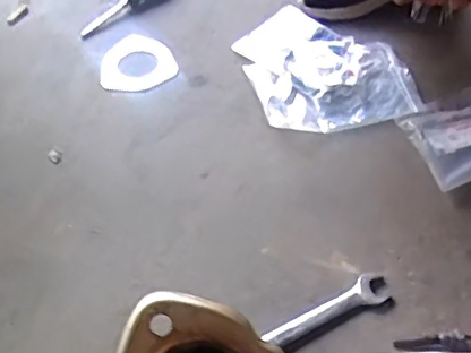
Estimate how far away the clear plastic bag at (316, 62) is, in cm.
98.6
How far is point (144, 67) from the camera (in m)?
0.995
